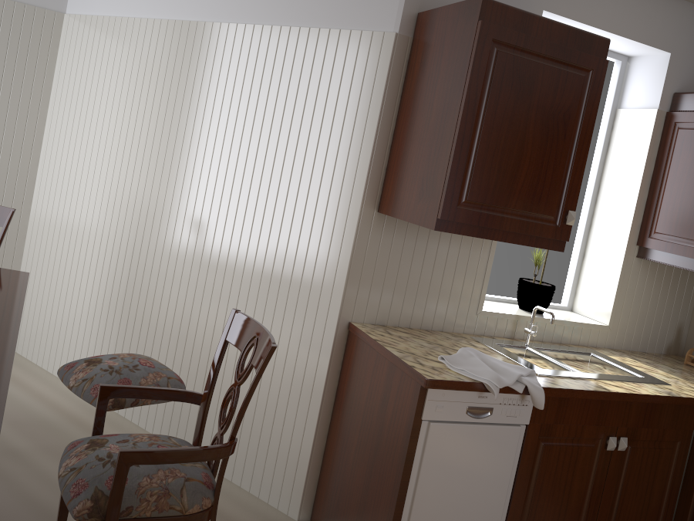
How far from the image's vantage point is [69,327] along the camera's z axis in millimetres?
3643

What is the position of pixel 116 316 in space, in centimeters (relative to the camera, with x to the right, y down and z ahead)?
(-116, 28, 343)

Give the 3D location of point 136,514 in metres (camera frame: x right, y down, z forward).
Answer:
(-0.49, 0.59, 1.63)

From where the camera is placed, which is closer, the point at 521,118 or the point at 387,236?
the point at 521,118

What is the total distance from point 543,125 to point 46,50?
2841 millimetres

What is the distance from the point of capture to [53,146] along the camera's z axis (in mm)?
3752

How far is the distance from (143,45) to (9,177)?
1164 mm

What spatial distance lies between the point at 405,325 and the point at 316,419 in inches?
20.2

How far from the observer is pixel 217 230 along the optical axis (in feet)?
9.99

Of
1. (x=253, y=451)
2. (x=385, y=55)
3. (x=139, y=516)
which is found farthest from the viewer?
(x=253, y=451)

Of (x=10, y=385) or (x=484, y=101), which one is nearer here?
(x=484, y=101)

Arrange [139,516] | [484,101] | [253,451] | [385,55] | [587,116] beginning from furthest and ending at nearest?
[253,451]
[385,55]
[587,116]
[484,101]
[139,516]

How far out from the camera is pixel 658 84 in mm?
3121

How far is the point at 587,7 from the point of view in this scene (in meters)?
2.85

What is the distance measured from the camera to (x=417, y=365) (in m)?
2.28

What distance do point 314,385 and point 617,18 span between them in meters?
2.03

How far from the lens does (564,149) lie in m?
2.38

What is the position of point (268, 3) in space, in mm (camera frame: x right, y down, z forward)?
(-342, -1121, 2895)

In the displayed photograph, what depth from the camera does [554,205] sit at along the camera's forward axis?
2.41 metres

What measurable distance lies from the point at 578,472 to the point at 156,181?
2.22 metres

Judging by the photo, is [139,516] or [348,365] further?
[348,365]

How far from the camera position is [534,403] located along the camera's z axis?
2.28 meters

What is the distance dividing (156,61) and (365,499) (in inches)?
87.8
